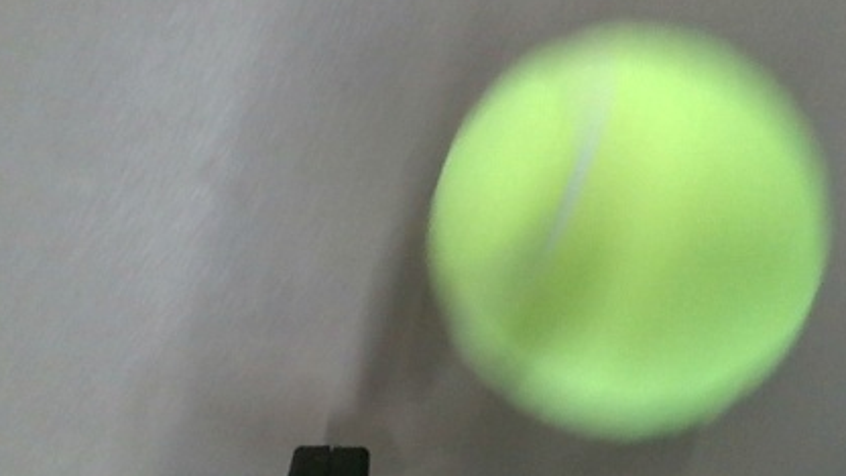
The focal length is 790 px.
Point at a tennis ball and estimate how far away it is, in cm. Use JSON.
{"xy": [627, 236], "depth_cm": 15.3}
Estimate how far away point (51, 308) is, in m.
0.162
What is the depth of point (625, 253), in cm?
15.3
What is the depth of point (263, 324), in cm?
16.2
